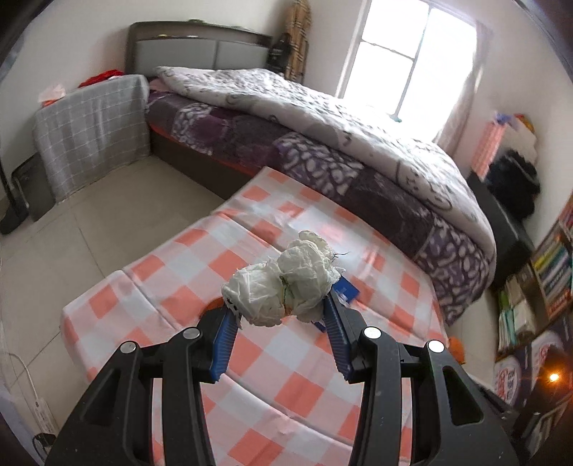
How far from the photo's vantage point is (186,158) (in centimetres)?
95.7

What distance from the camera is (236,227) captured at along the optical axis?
47.4 centimetres

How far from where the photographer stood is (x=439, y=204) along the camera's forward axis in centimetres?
53.7

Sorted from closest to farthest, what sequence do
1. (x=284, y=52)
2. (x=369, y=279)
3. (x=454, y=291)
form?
(x=369, y=279), (x=454, y=291), (x=284, y=52)

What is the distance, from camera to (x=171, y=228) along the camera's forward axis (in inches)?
31.70

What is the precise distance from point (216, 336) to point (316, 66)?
2.997 m

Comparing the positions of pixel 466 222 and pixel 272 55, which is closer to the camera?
pixel 466 222

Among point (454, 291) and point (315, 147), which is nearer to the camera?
point (454, 291)

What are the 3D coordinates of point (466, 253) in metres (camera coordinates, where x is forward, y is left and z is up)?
(0.479, -0.542, -0.045)

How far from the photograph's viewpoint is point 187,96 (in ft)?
2.969

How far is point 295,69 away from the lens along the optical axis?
6.790 ft

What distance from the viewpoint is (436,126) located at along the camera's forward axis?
1.813m

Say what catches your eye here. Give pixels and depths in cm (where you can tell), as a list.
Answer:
- checked table (251, 362): 29.1 cm
- grey-covered stand (91, 129)

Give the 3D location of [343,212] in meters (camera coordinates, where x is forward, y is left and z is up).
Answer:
(0.593, -0.169, 0.071)

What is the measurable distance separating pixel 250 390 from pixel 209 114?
0.950 meters

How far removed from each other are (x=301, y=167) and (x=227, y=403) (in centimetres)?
61.4

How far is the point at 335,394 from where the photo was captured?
273mm

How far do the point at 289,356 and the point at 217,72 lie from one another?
180.3 cm
